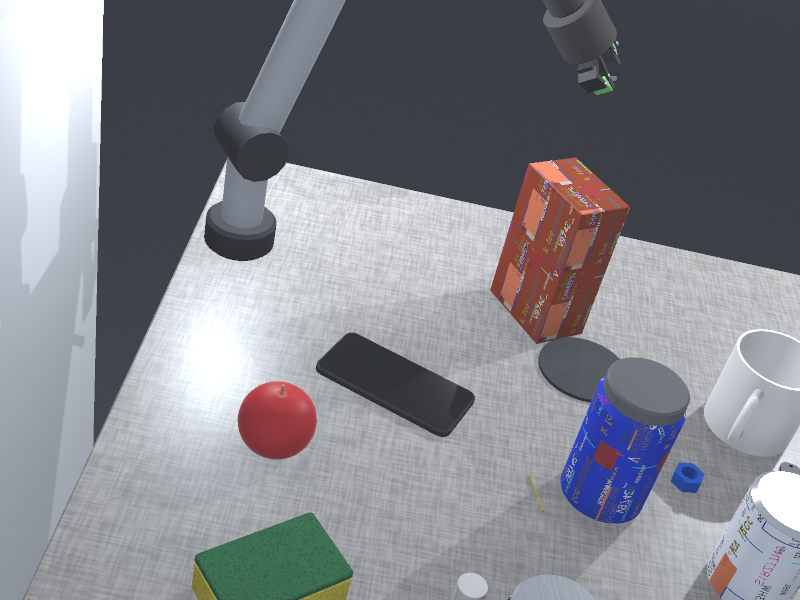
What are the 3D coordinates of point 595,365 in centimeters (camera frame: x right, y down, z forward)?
(20.6, 6.9, 113.7)

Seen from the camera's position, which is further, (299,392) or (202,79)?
(202,79)

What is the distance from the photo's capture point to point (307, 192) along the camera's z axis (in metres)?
1.300

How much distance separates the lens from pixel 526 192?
3.683 ft

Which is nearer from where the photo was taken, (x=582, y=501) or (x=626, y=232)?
(x=582, y=501)

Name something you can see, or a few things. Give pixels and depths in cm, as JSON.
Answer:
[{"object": "jar", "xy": [624, 439], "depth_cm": 90.2}, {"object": "nut", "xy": [687, 477], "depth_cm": 103.5}]

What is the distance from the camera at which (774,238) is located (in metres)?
3.187

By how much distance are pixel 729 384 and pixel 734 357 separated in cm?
2.8

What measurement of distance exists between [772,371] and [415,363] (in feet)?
1.223

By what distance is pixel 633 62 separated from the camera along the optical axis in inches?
157.97

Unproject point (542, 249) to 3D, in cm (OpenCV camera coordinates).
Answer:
(14.7, -5.2, 111.5)

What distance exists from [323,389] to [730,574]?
0.400 metres

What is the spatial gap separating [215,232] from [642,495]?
1.698ft

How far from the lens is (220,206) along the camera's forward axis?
118.0cm

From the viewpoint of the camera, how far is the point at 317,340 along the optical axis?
109.0cm

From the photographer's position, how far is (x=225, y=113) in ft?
3.645

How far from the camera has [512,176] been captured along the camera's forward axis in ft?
10.435

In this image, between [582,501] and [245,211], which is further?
[245,211]
